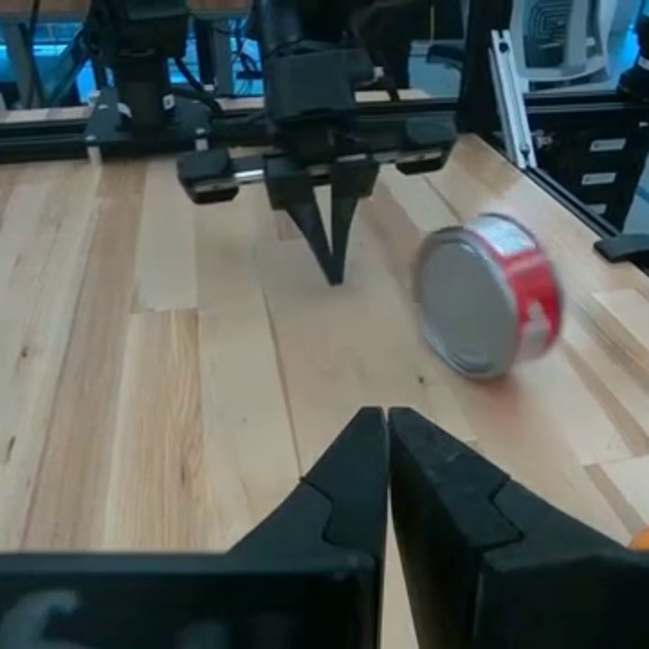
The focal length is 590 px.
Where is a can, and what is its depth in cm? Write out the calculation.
Location: (487, 289)
Endpoints: (460, 226), (513, 366)
Size in the image = sqrt((513 - 460)^2 + (366 - 226)^2) = 150 px
Physical size: about 7.6 cm
Distance from the camera = focal length * physical size / size in the image = 590 * 7.6 / 150 = 29.9 cm
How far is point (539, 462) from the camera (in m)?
0.281
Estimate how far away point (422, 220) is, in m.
0.488
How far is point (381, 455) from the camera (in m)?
0.083
